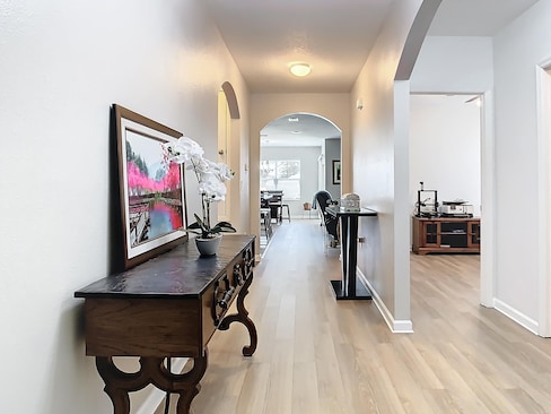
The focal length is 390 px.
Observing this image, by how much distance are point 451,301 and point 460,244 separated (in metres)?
2.92

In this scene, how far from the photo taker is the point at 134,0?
67.9 inches

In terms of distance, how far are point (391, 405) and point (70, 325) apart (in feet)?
5.11

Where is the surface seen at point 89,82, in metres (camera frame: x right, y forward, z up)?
(-0.64, 1.39, 0.44)

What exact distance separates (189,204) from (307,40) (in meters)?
2.07

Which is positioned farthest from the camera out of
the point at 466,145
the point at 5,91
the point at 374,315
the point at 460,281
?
the point at 466,145

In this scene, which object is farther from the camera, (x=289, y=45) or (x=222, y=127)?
(x=222, y=127)

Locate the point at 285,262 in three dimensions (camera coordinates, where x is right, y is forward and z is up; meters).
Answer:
(0.15, 5.80, -0.81)

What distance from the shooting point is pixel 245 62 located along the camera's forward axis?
14.5 feet

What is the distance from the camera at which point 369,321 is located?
329cm

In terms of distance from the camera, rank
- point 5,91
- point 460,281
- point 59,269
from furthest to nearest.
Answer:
point 460,281 > point 59,269 > point 5,91

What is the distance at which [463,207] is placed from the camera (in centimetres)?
694

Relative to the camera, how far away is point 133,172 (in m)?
1.68

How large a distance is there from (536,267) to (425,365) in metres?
1.32

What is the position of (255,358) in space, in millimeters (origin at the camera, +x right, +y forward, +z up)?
(-124, 2632, -980)

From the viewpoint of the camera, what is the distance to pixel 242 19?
3258mm

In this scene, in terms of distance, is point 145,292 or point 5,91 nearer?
point 5,91

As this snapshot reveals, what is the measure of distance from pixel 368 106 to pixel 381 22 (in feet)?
3.62

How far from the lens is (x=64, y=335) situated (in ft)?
4.26

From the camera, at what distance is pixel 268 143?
13129mm

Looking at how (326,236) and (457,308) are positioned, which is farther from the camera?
(326,236)

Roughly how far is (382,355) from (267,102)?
4.28 meters

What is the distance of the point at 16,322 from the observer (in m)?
1.07
